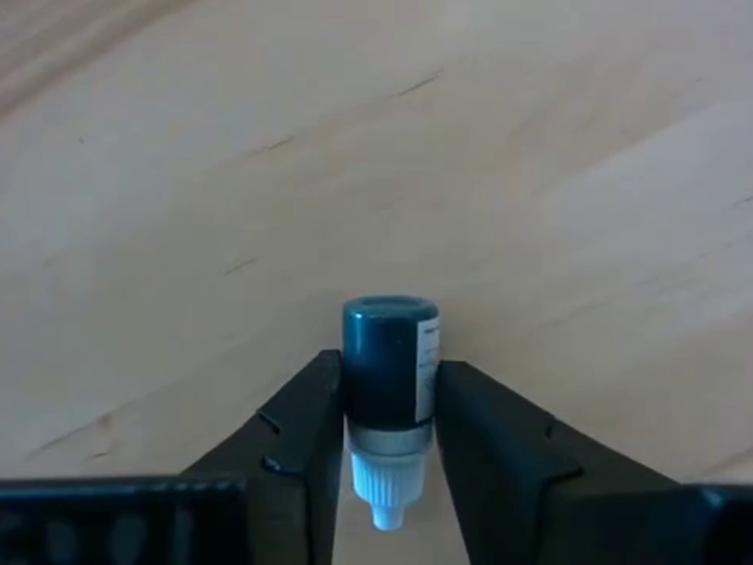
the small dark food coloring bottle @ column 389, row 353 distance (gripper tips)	1.2 centimeters
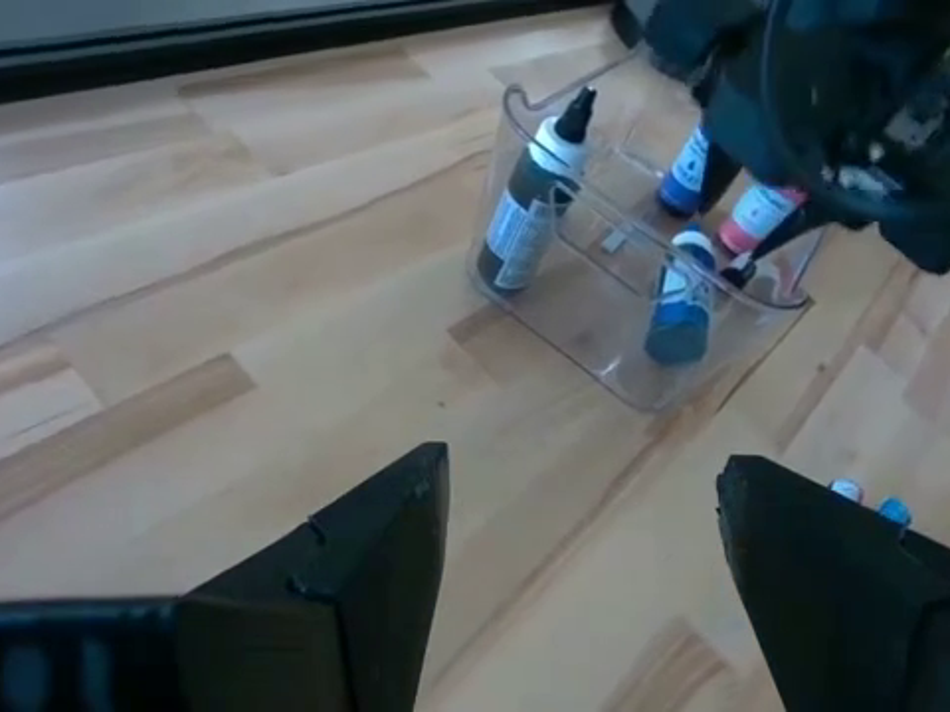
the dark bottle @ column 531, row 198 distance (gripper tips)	23.1 centimeters
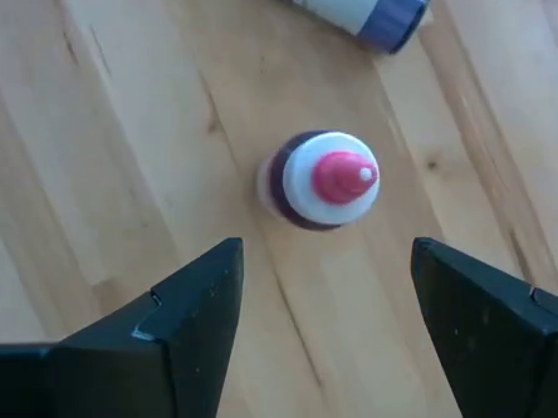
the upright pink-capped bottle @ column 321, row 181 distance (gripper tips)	2.2 centimeters
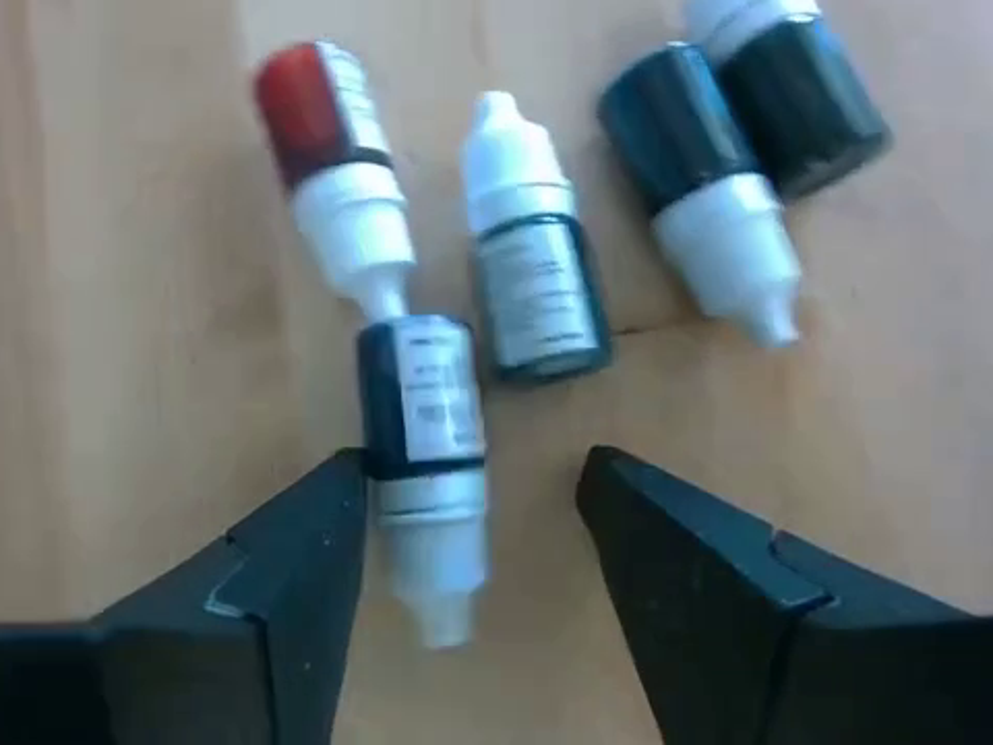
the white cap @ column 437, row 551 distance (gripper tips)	1.9 centimeters
